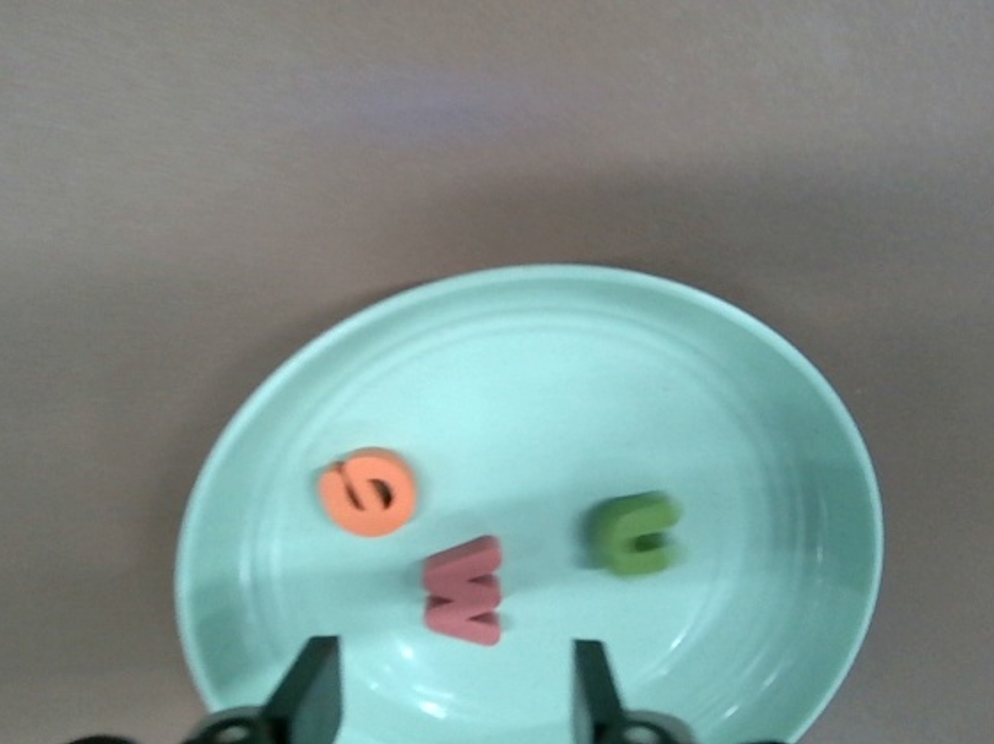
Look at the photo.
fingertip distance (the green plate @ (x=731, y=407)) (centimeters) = 10.4
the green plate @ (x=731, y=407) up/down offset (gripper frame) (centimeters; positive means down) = -6.1
